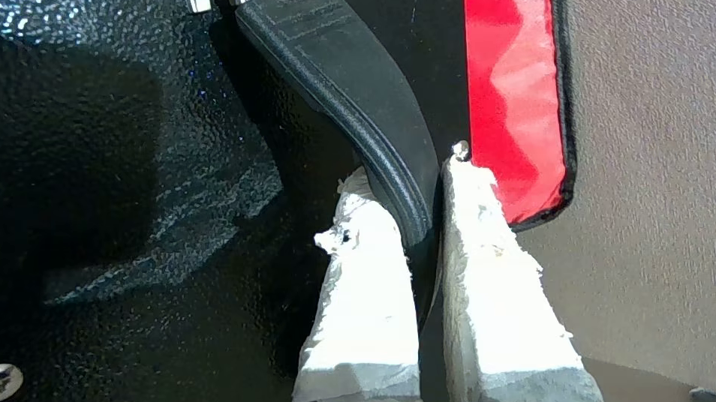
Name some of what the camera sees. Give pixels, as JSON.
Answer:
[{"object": "pebbled case", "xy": [82, 119]}]

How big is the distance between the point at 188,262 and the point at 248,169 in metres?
0.029

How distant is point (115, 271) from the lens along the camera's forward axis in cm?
11.9

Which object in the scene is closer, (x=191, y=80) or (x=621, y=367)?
(x=191, y=80)

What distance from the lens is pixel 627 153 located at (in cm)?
31.9

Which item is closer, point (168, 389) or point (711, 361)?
point (168, 389)

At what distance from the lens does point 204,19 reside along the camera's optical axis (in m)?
0.119

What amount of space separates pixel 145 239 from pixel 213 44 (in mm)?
51

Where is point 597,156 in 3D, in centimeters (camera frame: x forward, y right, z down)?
(33.6, 17.0, -3.2)

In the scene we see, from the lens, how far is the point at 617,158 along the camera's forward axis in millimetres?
326

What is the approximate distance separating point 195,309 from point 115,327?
0.020 metres

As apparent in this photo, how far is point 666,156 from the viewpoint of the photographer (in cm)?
30.1

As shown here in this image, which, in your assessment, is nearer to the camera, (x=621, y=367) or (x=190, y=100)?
(x=190, y=100)

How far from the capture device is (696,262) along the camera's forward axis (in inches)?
12.51

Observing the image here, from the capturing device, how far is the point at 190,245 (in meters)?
0.128

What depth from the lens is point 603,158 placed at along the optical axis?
1.092 feet

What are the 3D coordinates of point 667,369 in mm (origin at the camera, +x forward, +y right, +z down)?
(375, 248, 135)

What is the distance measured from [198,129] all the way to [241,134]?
12 millimetres
